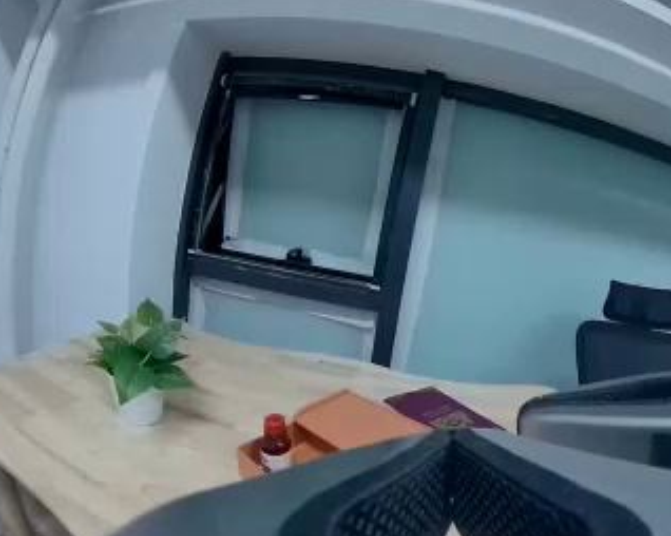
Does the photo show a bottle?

yes

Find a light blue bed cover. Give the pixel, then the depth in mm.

I can't answer that: there isn't a light blue bed cover in the photo.

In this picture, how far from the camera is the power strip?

The camera can't see the power strip from here.

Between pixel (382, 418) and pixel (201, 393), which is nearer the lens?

pixel (382, 418)

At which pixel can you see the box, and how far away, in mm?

(349, 425), 518mm

